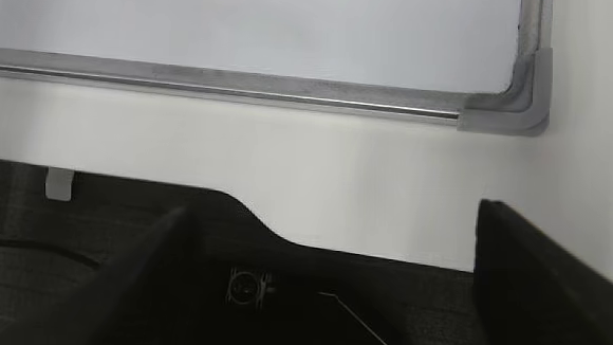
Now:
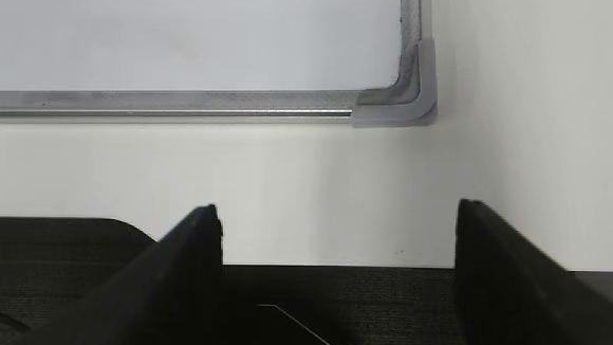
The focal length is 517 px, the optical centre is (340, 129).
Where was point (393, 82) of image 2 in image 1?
[505, 89]
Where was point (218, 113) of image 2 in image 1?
[326, 102]
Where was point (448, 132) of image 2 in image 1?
[557, 146]
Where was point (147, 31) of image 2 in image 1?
[266, 17]
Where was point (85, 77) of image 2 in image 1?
[206, 56]
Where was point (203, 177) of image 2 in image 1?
[305, 162]
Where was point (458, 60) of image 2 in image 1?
[575, 73]
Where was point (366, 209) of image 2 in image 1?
[463, 213]
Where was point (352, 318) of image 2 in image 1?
[407, 320]
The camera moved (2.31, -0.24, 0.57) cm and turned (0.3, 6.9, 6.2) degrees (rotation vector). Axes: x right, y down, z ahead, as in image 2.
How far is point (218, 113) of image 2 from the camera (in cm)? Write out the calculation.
In image 1: (326, 102)
Lens distortion: small
Without the rotation = (326, 102) rotated by (-0.3, -6.9, -6.2) degrees = (261, 110)
Shift in x = 261 - 218 = 43 px
Pixels from centre = 261 - 340 = -79 px
Depth = (focal length * move right - pixels from centre * move ahead) / shift = (517 * 2.31 - (-79) * 0.57) / 43 = (1194.27 - (-45.03)) / 43 = 1239.3 / 43 = 28.8 cm
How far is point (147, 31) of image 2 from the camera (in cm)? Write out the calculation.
In image 1: (266, 17)
Lens distortion: small
Without the rotation = (266, 17) rotated by (-0.3, -6.9, -6.2) degrees = (189, 29)
Shift in x = 189 - 147 = 42 px
Pixels from centre = 189 - 340 = -151 px
Depth = (focal length * move right - pixels from centre * move ahead) / shift = (517 * 2.31 - (-151) * 0.57) / 42 = (1194.27 - (-86.07)) / 42 = 1280.34 / 42 = 30.5 cm
